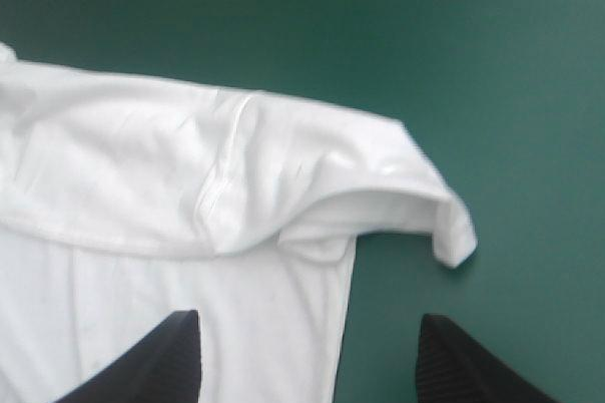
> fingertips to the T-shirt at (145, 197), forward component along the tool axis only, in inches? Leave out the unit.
8.4
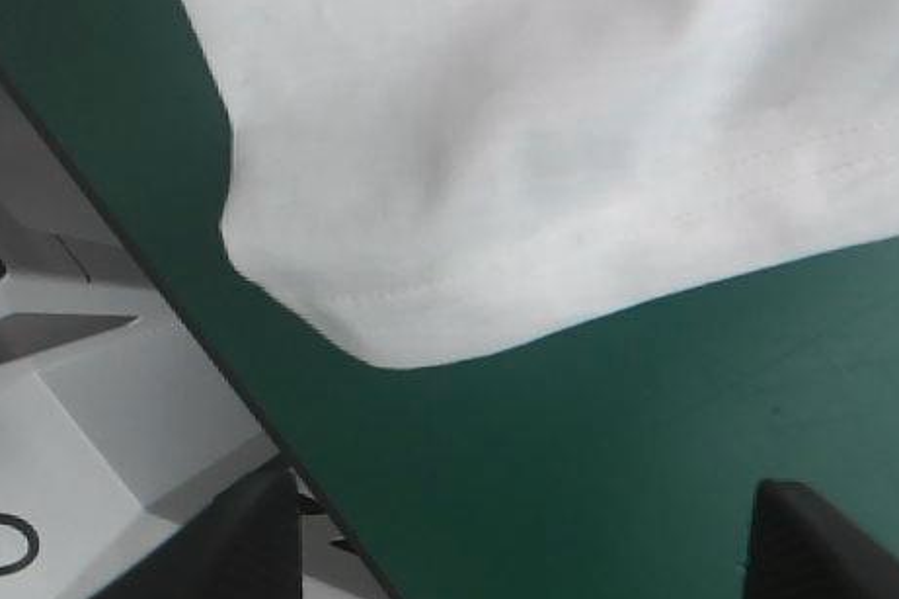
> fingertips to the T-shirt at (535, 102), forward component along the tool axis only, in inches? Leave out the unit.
2.8
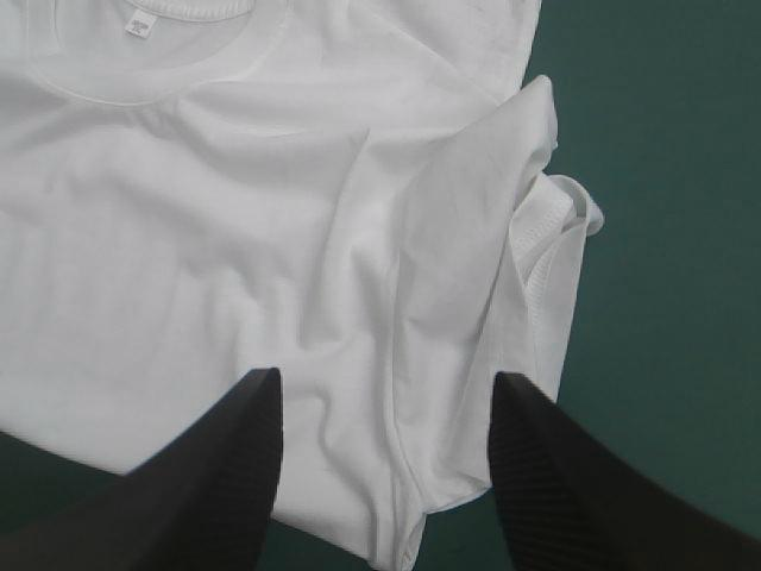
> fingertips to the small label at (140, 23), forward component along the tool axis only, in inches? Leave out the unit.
11.5
